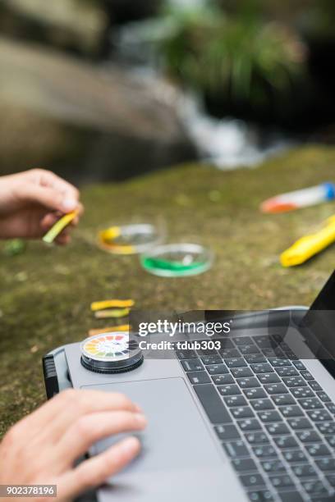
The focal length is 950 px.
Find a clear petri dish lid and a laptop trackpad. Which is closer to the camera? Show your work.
Clear petri dish lid: pixel (177, 260), depth ~ 115.1 cm
Laptop trackpad: pixel (167, 429), depth ~ 73.2 cm
Comparison: 73.2 < 115.1
Closer: laptop trackpad
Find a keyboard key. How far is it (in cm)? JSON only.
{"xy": [213, 403], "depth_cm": 75.9}
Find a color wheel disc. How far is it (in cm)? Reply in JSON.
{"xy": [111, 353], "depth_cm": 79.8}
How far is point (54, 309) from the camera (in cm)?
104.8
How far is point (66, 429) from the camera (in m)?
0.698
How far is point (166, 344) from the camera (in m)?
0.827
